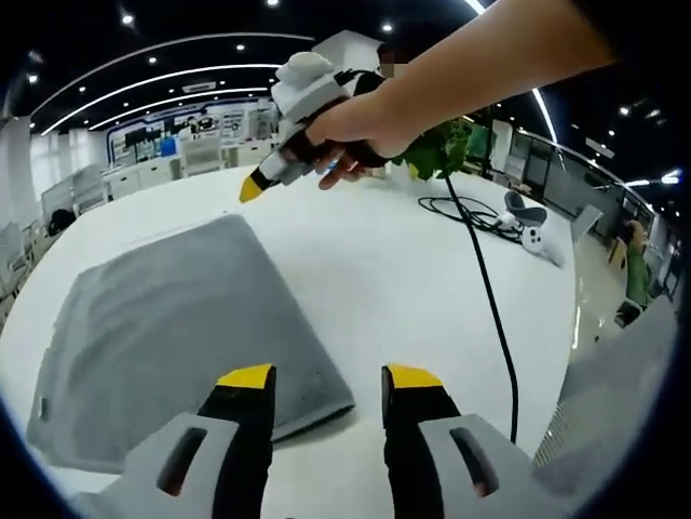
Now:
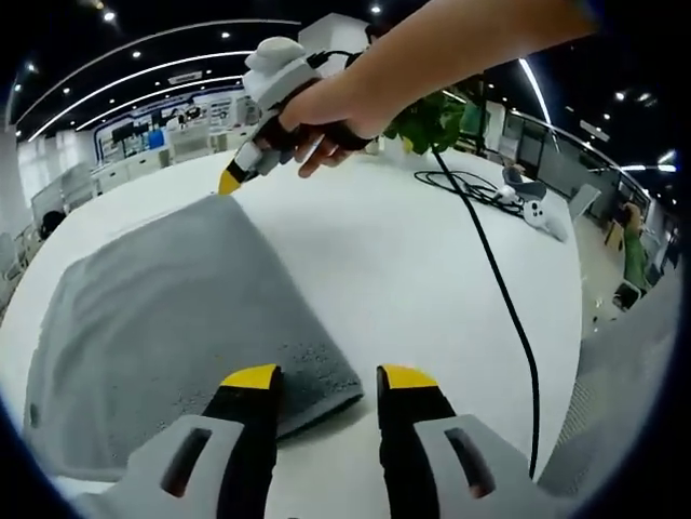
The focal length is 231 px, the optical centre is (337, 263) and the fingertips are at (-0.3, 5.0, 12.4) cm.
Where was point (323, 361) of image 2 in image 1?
[320, 375]
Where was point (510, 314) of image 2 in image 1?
[499, 338]
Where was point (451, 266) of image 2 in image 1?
[447, 293]
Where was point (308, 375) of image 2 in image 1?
[305, 387]
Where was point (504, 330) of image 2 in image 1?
[492, 354]
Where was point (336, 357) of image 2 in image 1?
[332, 372]
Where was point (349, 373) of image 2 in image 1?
[342, 387]
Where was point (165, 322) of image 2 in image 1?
[179, 336]
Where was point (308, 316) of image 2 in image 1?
[309, 337]
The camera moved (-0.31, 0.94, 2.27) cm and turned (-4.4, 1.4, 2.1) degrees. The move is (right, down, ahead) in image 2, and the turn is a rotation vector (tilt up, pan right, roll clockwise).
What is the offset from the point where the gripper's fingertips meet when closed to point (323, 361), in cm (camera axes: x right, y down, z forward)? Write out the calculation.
Match in image 1: (320, 375)
Lens distortion: small
With the camera's turn undone = (320, 375) rotated by (4.4, -1.4, -2.1) degrees = (319, 355)
Disparity in y = 355 - 361 = -6 px, too small to triangulate
Depth ≈ 14.1 cm
Right of the camera ≈ -0.9 cm
Down from the camera ≈ 6.4 cm
From the fingertips = (right, down, depth) - fingertips = (-0.9, 6.4, 14.1) - (-0.3, 5.0, 12.4) = (-0.6, 1.4, 1.7) cm
Between the fingers? no
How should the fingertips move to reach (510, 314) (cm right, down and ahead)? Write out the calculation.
Match in image 1: (499, 338)
Lens distortion: too large to triangulate
Depth ≈ 18.1 cm
Right of the camera ≈ 17.5 cm
Down from the camera ≈ 5.1 cm
From the fingertips = (right, down, depth) - fingertips = (17.5, 5.1, 18.1) - (-0.3, 5.0, 12.4) = (17.8, 0.1, 5.7) cm
Between the fingers? no
